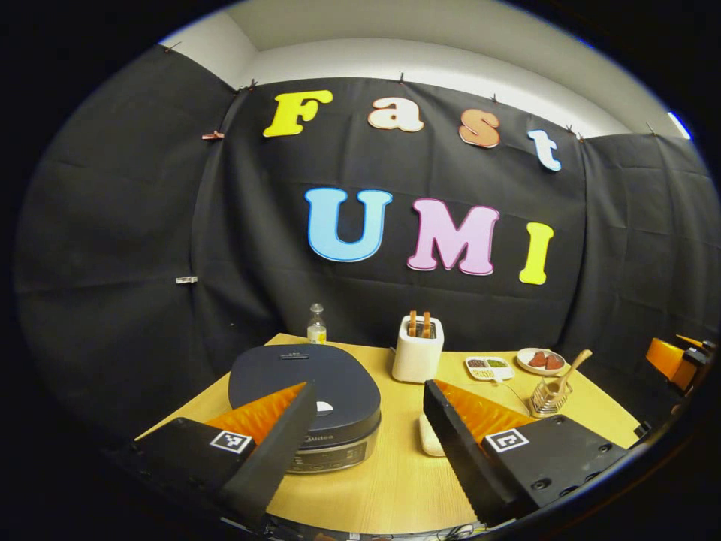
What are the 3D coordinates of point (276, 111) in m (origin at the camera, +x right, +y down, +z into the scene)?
(-0.408, -0.851, 0.840)

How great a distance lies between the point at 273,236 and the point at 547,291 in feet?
3.681

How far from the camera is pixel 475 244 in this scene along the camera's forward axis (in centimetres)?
82.8

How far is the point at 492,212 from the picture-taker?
0.804m

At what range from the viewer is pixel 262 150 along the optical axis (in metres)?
0.859

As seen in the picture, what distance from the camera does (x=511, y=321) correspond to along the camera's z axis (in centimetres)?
80.0

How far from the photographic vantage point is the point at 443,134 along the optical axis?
31.47 inches

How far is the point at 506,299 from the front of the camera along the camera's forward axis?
803 millimetres

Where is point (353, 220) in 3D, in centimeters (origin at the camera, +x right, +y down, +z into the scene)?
(-2.7, -20.9, 86.5)

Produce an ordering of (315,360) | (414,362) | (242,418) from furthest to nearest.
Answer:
(414,362)
(315,360)
(242,418)

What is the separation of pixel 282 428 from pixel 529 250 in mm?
989

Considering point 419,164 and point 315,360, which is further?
point 419,164

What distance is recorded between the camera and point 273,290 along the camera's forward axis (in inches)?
34.03

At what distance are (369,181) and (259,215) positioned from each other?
45.2 cm

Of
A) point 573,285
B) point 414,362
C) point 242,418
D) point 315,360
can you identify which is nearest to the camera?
point 242,418

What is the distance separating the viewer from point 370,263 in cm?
86.8

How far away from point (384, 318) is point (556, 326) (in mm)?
764

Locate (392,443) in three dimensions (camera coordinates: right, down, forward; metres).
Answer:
(0.059, 0.387, 0.352)

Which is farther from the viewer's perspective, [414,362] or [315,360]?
[414,362]

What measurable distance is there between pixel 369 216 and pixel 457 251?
1.172ft

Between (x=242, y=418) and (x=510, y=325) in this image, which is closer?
(x=242, y=418)

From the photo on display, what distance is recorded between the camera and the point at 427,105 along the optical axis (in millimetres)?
791

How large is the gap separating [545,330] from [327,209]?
105.8 cm
